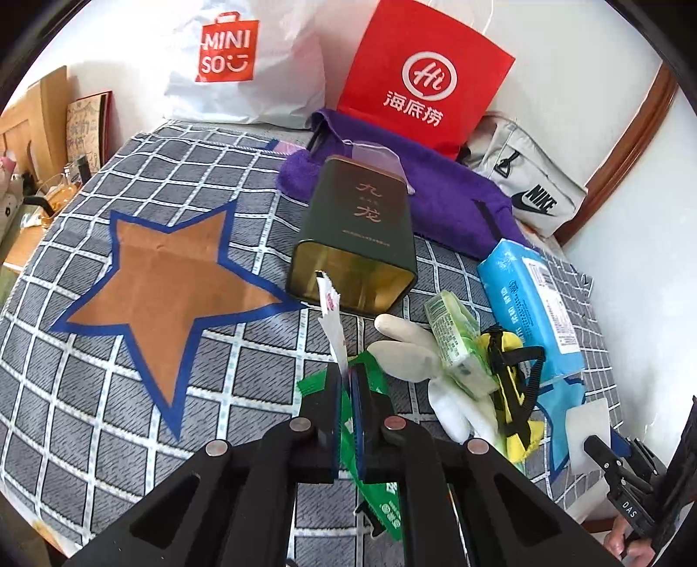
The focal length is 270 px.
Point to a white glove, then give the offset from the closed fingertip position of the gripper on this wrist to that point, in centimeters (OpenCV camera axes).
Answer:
[404, 349], offset (3.9, -0.5, 3.7)

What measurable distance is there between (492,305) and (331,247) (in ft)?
0.69

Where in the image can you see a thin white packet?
(332,320)

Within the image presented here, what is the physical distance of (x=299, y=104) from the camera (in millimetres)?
299

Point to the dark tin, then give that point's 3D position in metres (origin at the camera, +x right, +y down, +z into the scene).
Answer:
(357,235), at (0.008, -0.041, 0.160)

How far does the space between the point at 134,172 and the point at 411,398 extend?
1.158 feet

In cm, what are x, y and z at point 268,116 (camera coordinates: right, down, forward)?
(-10.4, -25.7, 29.5)

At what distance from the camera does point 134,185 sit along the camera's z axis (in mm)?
195

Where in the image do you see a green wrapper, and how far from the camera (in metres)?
(379, 496), 0.129 metres

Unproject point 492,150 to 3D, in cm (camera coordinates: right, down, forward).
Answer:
(27.4, -28.3, 38.3)

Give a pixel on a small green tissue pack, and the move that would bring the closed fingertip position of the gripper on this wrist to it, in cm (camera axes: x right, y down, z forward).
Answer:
[458,344], offset (7.0, -1.0, 2.2)

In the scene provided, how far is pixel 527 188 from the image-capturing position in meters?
0.39

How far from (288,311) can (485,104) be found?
43.9cm

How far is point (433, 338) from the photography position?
184 millimetres

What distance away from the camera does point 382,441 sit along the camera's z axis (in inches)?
2.73

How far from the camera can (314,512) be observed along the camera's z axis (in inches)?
4.77

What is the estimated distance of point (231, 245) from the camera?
198mm

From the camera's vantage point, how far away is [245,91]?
0.25 m

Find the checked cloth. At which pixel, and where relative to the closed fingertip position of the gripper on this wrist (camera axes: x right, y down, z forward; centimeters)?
(217, 174), offset (-13.4, -17.1, 10.8)

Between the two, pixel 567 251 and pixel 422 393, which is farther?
pixel 567 251

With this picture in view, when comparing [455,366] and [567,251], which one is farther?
[567,251]

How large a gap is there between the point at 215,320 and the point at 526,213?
0.57 m

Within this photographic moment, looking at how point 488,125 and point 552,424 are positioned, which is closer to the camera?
point 552,424
